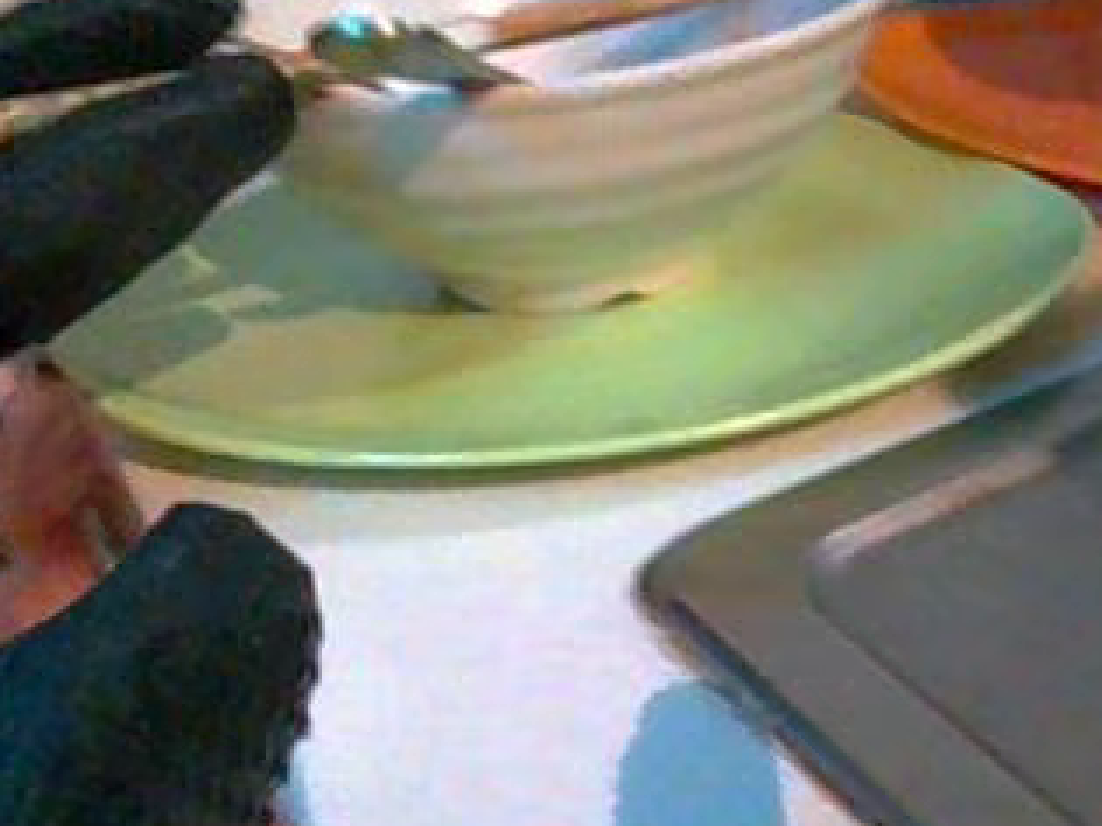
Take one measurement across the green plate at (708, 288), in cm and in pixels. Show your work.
True span ≈ 22.1 cm
Endpoints: (73, 367), (1087, 242)
Apparent span = √((1087 - 73)² + (367 - 242)²) = 1022 px
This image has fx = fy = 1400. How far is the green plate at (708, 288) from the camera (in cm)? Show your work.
Distance = focal length × true span / apparent span = 1400 × 22.1 / 1022 = 30.3 cm
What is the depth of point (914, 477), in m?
0.25
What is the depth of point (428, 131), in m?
0.26
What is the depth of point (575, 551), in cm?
24.5
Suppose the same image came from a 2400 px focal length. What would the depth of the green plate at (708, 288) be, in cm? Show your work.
Distance = focal length × true span / apparent span = 2400 × 22.1 / 1022 = 51.9 cm
